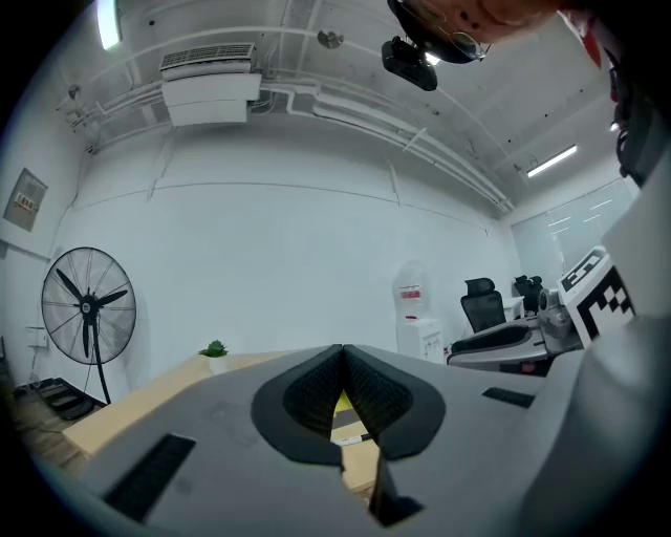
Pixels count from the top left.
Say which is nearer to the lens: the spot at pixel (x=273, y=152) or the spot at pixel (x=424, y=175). The spot at pixel (x=273, y=152).
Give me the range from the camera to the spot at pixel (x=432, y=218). 1.88 m.
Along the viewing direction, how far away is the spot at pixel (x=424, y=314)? 1.18 m.
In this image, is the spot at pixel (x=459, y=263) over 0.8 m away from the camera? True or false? True.
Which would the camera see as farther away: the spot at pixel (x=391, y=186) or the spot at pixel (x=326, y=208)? The spot at pixel (x=391, y=186).
